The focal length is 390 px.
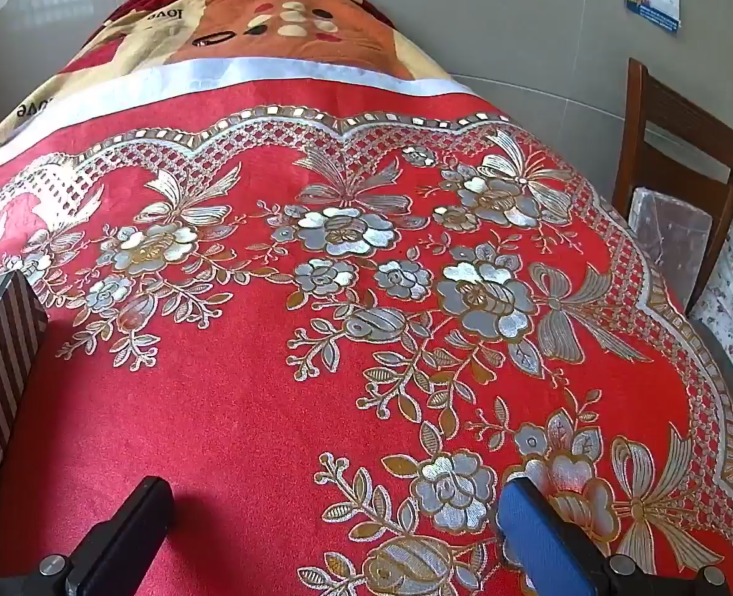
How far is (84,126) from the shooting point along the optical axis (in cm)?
25.2

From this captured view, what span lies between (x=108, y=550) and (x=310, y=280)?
0.14m

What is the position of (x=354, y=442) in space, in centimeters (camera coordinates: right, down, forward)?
(-0.4, 4.6, 11.8)

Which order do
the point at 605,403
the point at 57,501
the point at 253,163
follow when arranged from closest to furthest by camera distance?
1. the point at 57,501
2. the point at 605,403
3. the point at 253,163

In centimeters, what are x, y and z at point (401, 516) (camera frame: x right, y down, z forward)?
(1.1, 6.4, 10.1)

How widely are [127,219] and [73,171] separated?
3.63 inches

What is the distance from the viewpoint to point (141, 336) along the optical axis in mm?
146

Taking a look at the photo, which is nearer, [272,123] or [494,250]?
[494,250]

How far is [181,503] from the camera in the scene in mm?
97

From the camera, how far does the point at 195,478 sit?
4.10 inches

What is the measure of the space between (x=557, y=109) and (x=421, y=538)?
0.77 m

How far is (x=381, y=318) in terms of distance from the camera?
0.16 m

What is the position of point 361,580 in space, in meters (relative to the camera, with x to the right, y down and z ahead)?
(0.000, 0.077, 0.086)

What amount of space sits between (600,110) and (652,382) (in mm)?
719

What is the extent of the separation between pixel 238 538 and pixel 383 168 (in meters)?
0.23

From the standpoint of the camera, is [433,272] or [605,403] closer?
[605,403]

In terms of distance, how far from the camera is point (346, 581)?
0.09 metres

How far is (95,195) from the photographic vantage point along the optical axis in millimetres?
227

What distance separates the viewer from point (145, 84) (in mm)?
268

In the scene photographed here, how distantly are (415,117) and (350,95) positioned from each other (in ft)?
0.18

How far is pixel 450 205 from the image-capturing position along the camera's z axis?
22.5 cm

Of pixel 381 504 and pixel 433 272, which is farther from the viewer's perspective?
pixel 433 272

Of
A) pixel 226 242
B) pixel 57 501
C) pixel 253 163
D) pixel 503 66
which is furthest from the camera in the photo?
pixel 503 66
